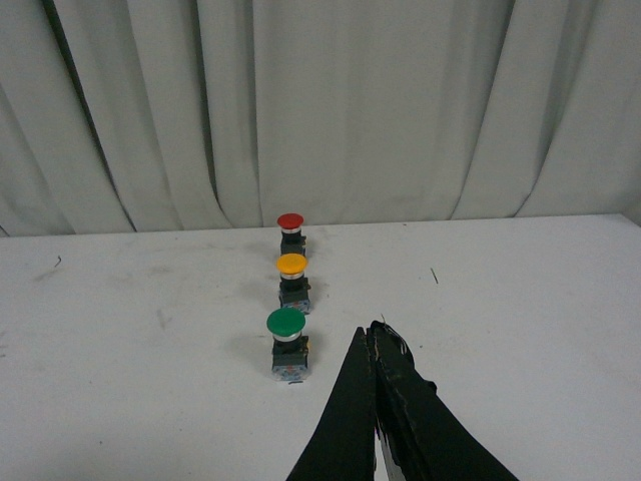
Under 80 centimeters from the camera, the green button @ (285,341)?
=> Yep.
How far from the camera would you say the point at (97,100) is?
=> 55.6 centimeters.
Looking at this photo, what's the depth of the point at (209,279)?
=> 58.2 centimeters.
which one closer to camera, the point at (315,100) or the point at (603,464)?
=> The point at (603,464).
